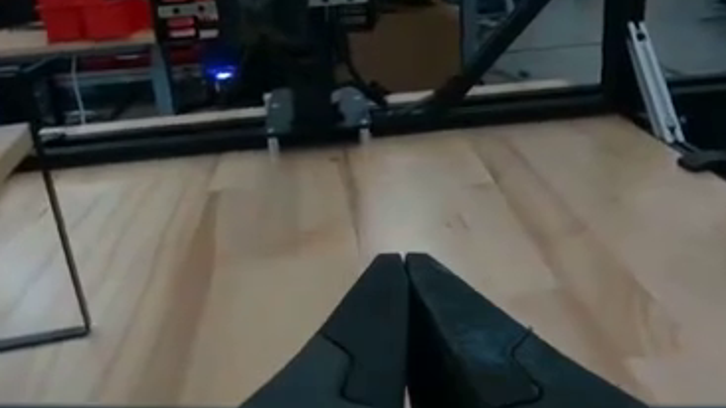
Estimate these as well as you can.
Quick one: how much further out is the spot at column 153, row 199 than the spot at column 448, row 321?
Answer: Approximately 0.555 m
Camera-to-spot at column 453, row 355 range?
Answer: Approximately 0.072 m
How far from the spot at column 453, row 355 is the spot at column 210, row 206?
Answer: Approximately 0.553 m
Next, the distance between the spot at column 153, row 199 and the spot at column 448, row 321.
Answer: Approximately 0.597 m
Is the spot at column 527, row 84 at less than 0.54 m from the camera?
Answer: No
